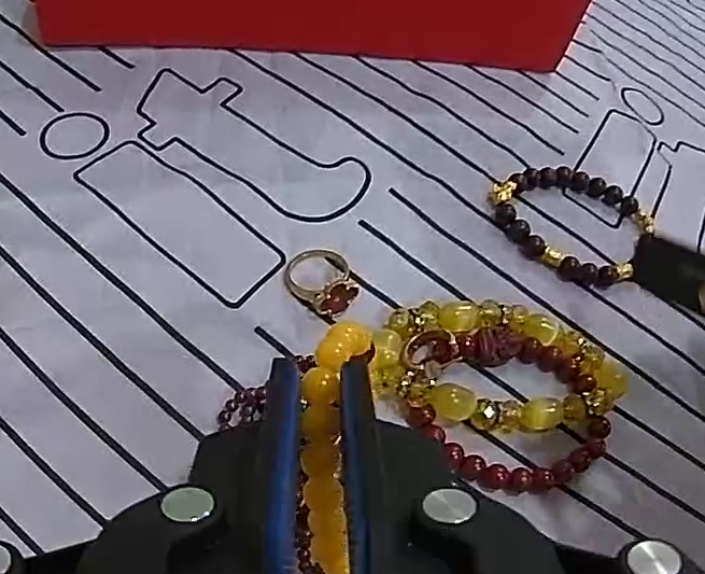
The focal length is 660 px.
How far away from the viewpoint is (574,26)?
275 millimetres

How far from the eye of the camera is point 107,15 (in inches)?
9.30

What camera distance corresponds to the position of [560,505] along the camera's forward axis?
19.1 centimetres

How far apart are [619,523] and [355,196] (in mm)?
145

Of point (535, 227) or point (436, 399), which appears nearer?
point (436, 399)

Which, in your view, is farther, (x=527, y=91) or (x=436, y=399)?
(x=527, y=91)

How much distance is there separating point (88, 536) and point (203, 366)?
6.1 centimetres

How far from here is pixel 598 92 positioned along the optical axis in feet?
1.003

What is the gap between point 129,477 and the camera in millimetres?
170

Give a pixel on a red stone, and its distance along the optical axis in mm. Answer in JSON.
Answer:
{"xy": [323, 285], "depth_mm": 214}

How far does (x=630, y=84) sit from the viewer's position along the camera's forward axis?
313mm

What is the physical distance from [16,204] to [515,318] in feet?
0.564

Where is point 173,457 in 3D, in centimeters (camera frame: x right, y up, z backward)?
(-4.9, -4.8, -17.5)

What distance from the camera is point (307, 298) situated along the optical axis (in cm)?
20.8

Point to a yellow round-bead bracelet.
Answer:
(323, 475)

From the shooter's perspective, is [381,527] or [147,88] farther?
[147,88]

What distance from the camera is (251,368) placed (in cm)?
19.4

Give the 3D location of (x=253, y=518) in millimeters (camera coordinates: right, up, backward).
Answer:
(-12, -28, -76)

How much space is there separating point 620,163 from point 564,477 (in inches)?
6.05

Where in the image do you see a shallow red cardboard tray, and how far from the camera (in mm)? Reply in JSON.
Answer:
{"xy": [307, 10], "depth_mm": 250}
